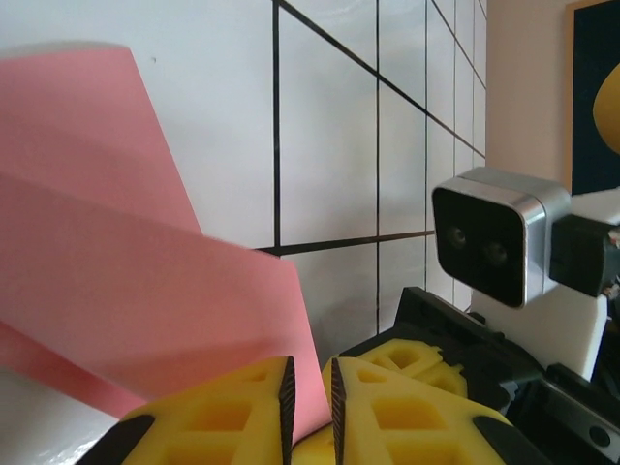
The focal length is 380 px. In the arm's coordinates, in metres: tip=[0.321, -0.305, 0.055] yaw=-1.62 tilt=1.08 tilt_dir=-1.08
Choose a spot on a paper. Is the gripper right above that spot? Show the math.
Paper: at (126, 292)
Spot straight below the gripper: (188, 346)
Offset right in the image ≈ -0.023 m
Offset up in the image ≈ 0.020 m
Image right, in the arm's axes = (cos(yaw), sin(yaw)) = (cos(-1.62), sin(-1.62)) = (-0.049, -0.999)
Image up, in the arm's axes = (-sin(yaw), cos(yaw)) = (0.999, -0.049)
Move = offset right · image right + offset up · image up = -0.023 · (-0.049, -0.999) + 0.020 · (0.999, -0.049) = (0.021, 0.022) m
Target = tip + move = (0.321, -0.305) + (0.021, 0.022) = (0.342, -0.283) m
Distance to move = √(0.021² + 0.022²) = 0.030 m
Lined up (within 0.02 m)? 0.030 ≥ 0.02, so no
